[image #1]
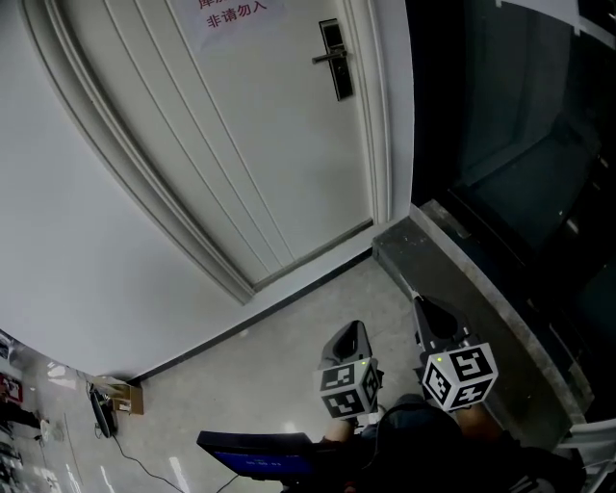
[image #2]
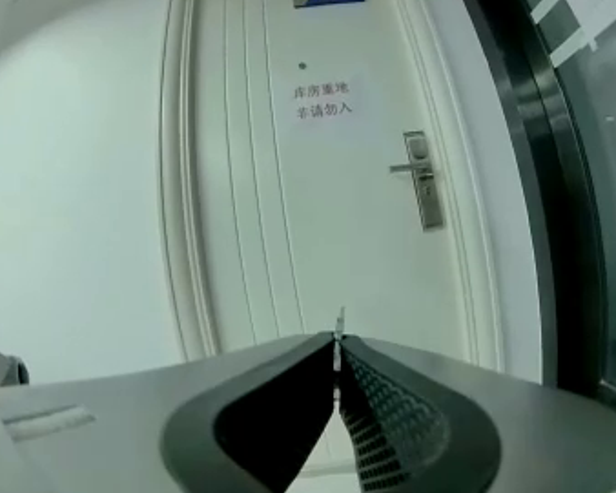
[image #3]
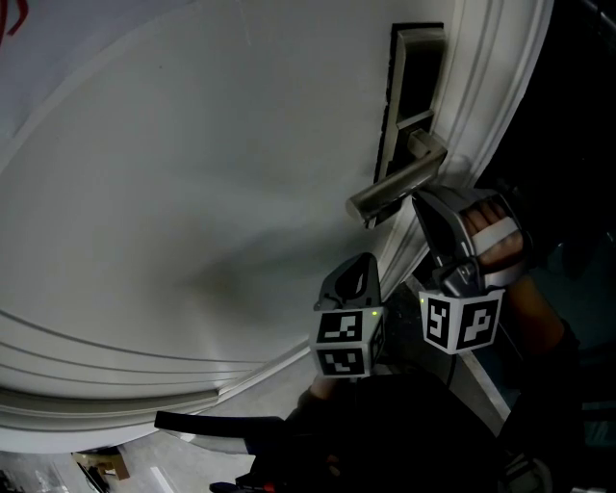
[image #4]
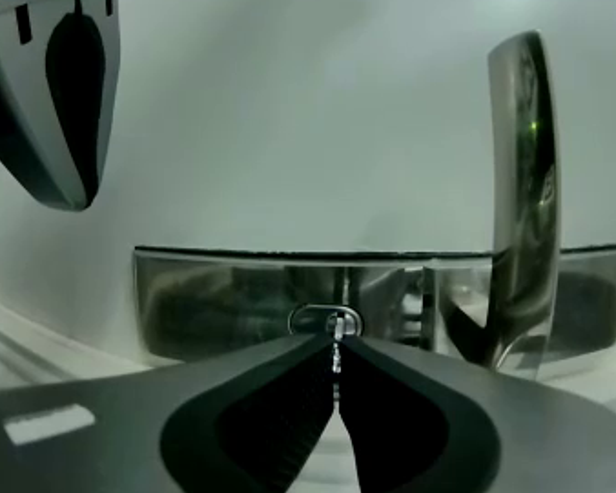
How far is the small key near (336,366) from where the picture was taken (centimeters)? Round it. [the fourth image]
Depth: 11 centimeters.
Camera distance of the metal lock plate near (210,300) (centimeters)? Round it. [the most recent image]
Roughly 16 centimeters.
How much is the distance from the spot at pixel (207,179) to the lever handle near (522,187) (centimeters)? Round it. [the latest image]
approx 16 centimeters
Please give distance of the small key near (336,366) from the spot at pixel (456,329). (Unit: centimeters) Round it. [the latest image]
It comes to 7 centimeters.
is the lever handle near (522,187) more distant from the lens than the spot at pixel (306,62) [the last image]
nope
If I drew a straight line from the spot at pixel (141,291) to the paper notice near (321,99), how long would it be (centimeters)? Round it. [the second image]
Around 89 centimeters, point to point.
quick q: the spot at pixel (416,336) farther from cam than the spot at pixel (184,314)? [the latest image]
nope
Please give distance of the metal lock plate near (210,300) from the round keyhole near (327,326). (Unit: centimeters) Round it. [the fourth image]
Roughly 7 centimeters.
